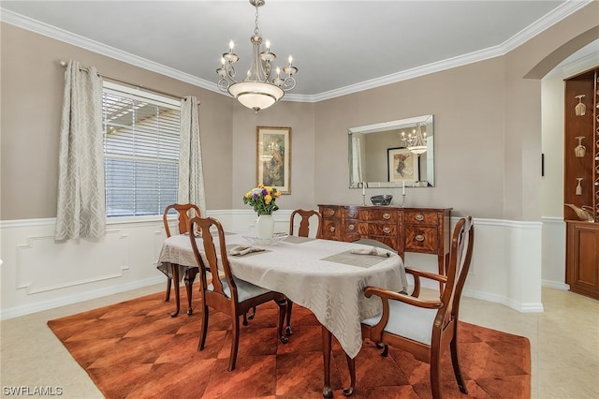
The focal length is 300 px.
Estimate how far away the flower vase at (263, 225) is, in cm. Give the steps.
Edge pixels: (264, 215), (264, 239)
Real size: about 20.9 cm
Apparent size = 239 - 215 = 24 px
Distance = focal length * real size / apparent size = 300 * 20.9 / 24 = 261.2 cm
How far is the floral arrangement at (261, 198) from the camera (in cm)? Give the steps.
Edge pixels: (242, 197), (279, 197)
Real size: about 30.1 cm
Apparent size = 279 - 242 = 37 px
Distance = focal length * real size / apparent size = 300 * 30.1 / 37 = 244.1 cm
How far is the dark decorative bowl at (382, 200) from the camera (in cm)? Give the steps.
Edge pixels: (370, 199), (392, 199)
Real size: about 29.6 cm
Apparent size = 392 - 370 = 22 px
Distance = focal length * real size / apparent size = 300 * 29.6 / 22 = 403.6 cm
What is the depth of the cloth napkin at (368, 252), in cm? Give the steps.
Edge pixels: (351, 249), (390, 253)
Real size: about 28.1 cm
Apparent size = sqrt((390 - 351)^2 + (253 - 249)^2) = 39 px
Distance = focal length * real size / apparent size = 300 * 28.1 / 39 = 216.2 cm
